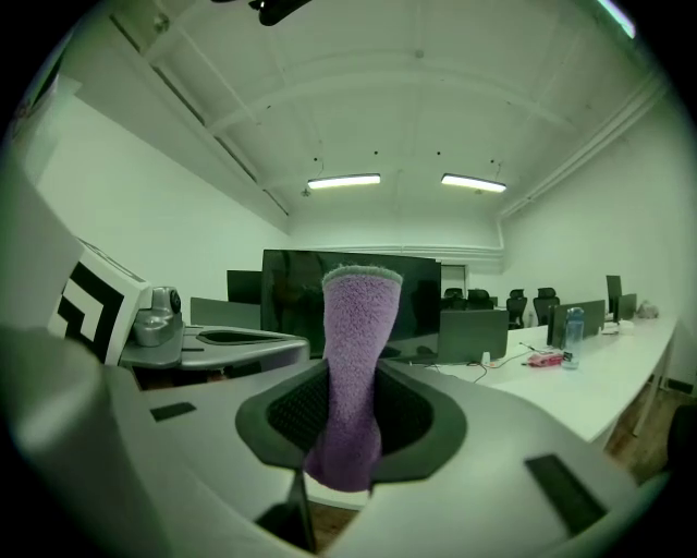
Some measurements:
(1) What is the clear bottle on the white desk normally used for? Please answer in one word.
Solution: Drinking
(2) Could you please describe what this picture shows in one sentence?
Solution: A fuzzy item is held upright in a gripper in a white-walled office with desks, monitors and black chairs.
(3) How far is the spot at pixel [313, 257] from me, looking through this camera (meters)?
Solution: 0.50 meters
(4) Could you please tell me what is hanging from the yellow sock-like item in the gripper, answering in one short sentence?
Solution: The sock-like item is actually purple, and nothing appears to be hanging from it.
